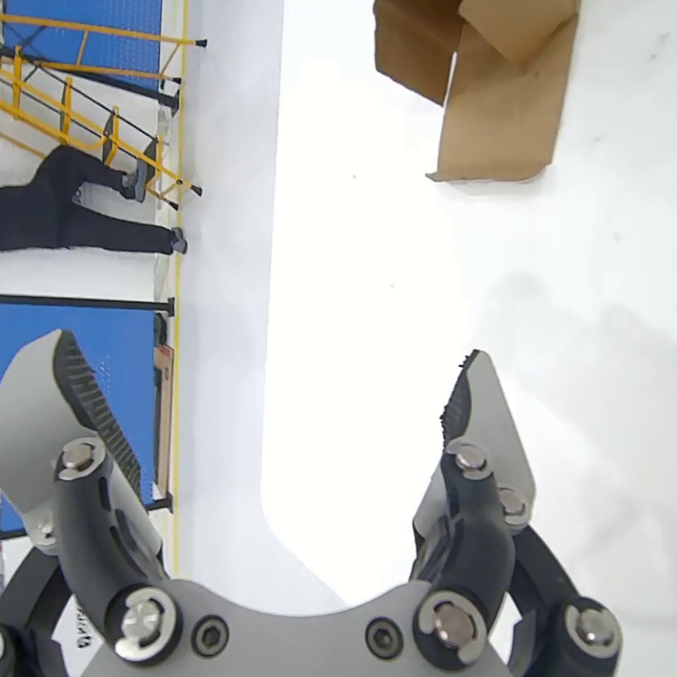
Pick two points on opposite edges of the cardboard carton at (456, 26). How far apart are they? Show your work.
Real size: about 11.2 cm
Edges: (375, 16), (572, 42)
Apparent size = sqrt((572 - 375)^2 + (42 - 16)^2) = 199 px
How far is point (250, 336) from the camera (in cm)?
192.0
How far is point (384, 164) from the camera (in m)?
0.329
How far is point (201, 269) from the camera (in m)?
2.423
